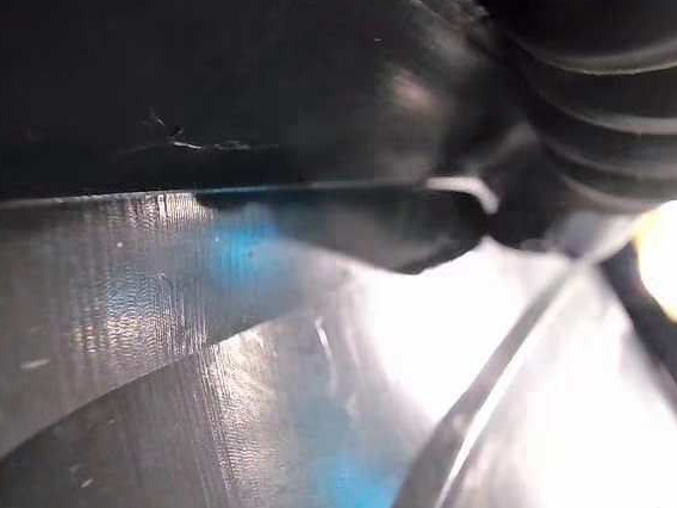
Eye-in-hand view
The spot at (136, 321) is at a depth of 6.8 cm.
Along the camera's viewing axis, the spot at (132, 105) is 6.4 cm out.
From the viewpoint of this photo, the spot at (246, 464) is 7.7 cm away.
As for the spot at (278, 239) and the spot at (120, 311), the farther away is the spot at (278, 239).
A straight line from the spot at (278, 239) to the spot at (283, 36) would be 4.2 cm long.
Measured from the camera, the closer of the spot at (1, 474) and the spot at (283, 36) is the spot at (1, 474).
